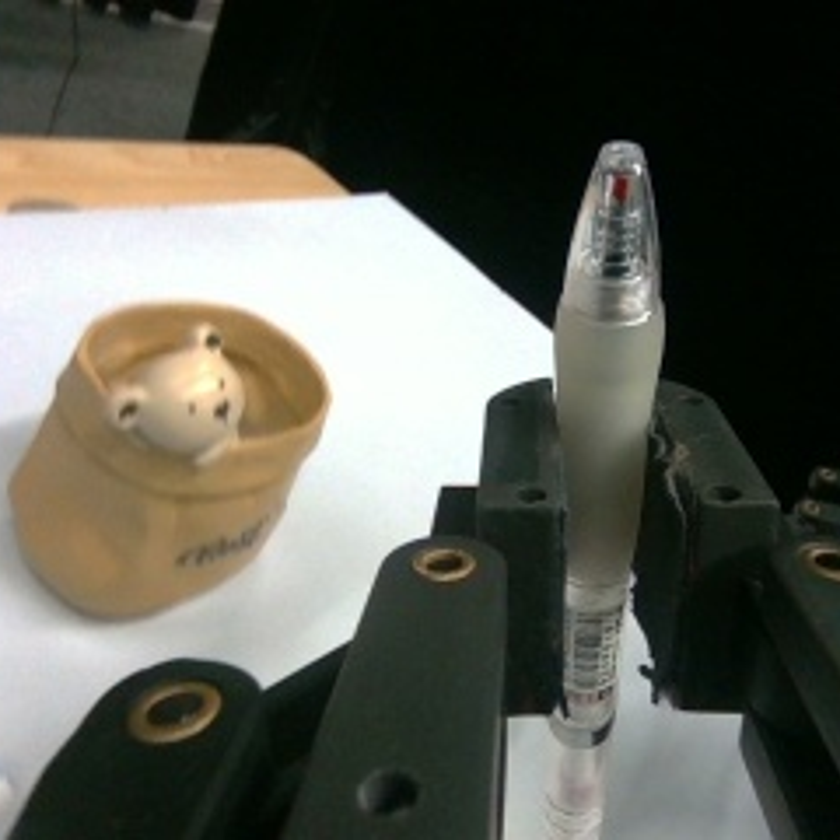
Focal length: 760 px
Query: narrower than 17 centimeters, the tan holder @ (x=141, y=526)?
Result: Yes
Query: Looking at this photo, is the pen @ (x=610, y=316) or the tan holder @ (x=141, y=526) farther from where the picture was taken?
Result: tan holder
